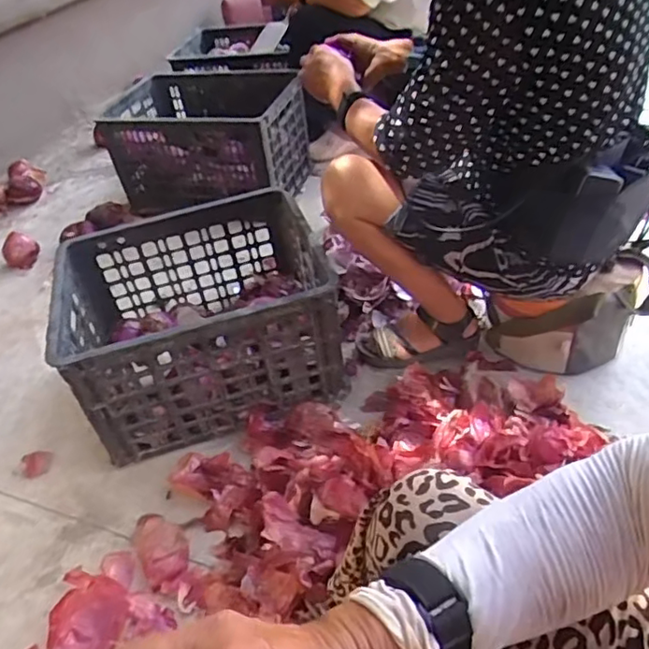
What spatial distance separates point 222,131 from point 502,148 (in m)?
0.72

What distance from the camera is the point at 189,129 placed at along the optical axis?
1.34 m

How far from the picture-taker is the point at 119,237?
1.08 meters

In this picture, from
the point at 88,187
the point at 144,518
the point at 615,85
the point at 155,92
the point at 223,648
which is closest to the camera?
the point at 223,648

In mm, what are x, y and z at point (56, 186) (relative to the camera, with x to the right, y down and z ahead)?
(-755, -389, 1664)

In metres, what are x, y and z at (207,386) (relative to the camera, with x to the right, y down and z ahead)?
(-0.190, 0.101, 0.956)

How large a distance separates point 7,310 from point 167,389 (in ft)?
2.08

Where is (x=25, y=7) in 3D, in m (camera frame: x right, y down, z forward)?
(-0.805, -0.855, 1.589)

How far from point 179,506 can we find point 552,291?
2.219 ft

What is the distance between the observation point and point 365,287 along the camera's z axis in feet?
3.86

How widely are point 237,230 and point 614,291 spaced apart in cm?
66.8

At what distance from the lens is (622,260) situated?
987 millimetres

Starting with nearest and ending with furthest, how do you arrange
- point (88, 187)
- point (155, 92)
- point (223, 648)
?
point (223, 648)
point (155, 92)
point (88, 187)

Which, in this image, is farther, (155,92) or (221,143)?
(155,92)

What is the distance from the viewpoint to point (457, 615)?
311 millimetres

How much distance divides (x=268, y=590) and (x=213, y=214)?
655 mm

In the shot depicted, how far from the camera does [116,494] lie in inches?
37.75

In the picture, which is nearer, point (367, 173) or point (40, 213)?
point (367, 173)

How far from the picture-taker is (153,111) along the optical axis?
1.53m

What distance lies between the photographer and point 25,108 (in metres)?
1.69

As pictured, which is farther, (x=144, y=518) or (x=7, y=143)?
(x=7, y=143)

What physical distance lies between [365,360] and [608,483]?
75.6cm

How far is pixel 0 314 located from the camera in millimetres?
1327
